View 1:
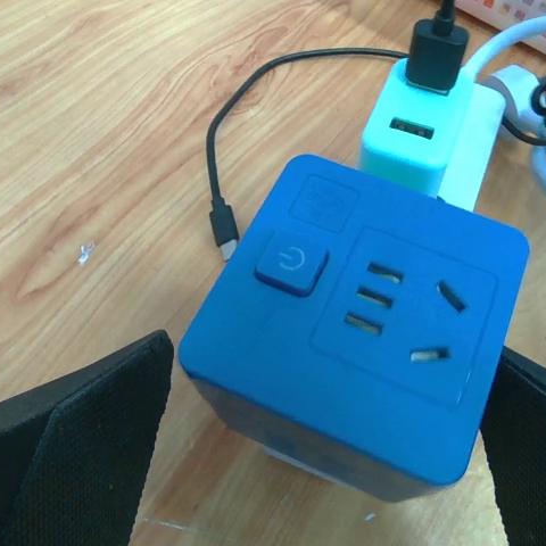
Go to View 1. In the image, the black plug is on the right.
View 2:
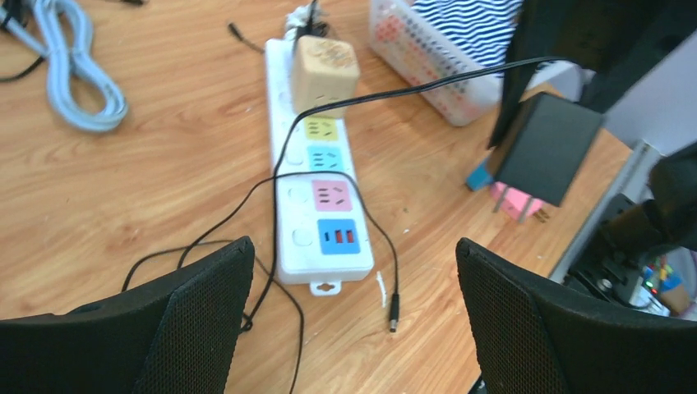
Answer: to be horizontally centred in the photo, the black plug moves left.
